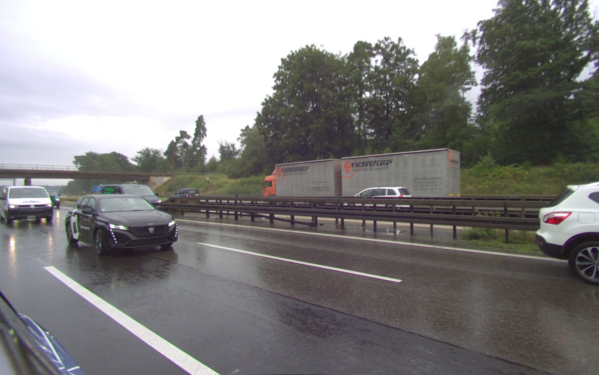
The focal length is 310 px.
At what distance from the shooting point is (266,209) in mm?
14167

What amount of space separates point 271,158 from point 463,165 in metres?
52.3

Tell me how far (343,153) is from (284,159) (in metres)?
14.2

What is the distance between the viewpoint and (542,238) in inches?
206

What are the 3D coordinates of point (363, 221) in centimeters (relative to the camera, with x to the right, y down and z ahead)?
(277, 138, 1260)

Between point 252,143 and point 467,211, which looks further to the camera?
point 252,143

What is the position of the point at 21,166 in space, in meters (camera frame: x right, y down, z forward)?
(-55.37, -3.97, 63.12)

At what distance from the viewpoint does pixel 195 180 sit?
3041 inches

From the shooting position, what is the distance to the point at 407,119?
49677mm

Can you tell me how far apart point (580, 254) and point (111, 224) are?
9310 millimetres

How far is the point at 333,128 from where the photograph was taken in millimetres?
53154

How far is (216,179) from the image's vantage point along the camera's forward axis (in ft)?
258

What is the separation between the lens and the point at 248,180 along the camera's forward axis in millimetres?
57400

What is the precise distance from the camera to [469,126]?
3984cm

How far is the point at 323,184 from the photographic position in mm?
27198

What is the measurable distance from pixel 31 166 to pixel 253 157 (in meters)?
45.6

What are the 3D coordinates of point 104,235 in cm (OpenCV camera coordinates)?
(-448, 113, 735)

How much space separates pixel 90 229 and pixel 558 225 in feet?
32.4

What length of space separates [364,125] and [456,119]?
53.9 feet

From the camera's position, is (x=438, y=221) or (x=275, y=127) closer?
(x=438, y=221)

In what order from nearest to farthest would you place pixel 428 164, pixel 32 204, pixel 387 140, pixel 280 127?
pixel 32 204 → pixel 428 164 → pixel 387 140 → pixel 280 127

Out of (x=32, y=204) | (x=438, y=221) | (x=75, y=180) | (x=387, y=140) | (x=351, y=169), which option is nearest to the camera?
(x=438, y=221)

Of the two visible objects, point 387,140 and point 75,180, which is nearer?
point 387,140
